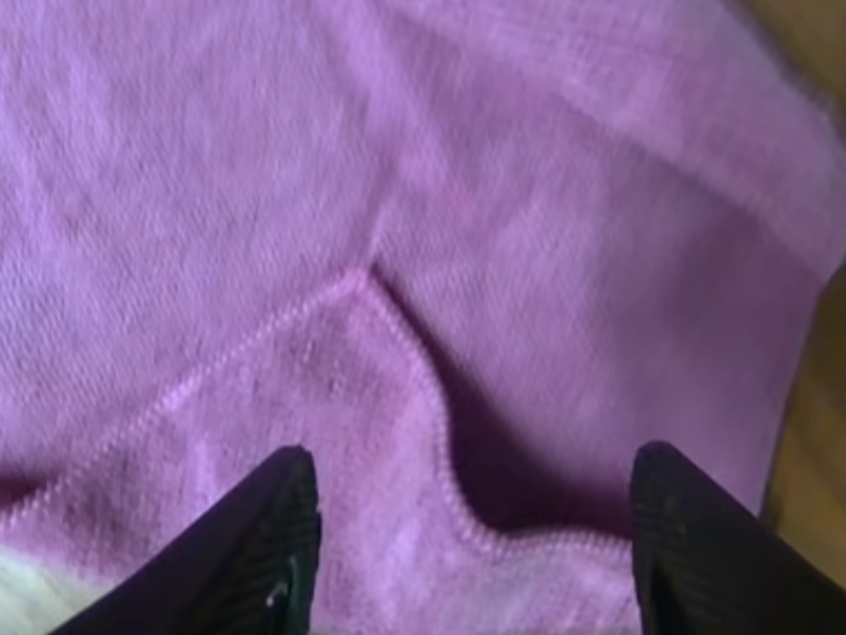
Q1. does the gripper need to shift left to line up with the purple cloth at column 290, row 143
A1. yes

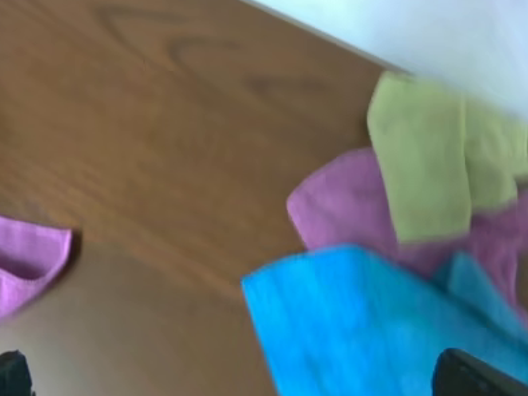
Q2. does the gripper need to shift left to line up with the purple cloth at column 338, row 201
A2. no

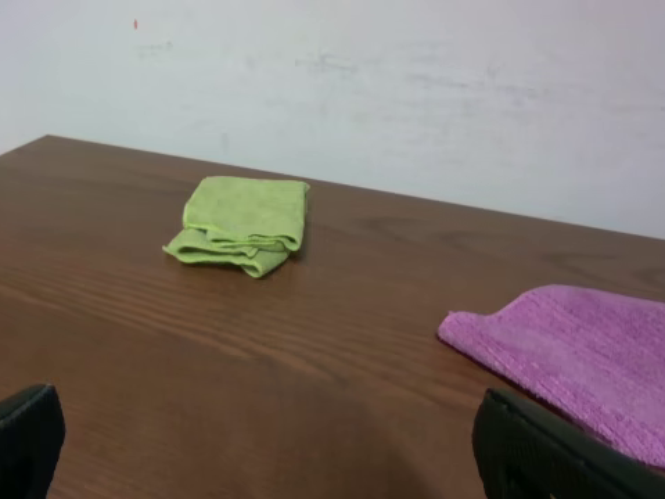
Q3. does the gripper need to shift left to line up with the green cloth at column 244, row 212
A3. yes

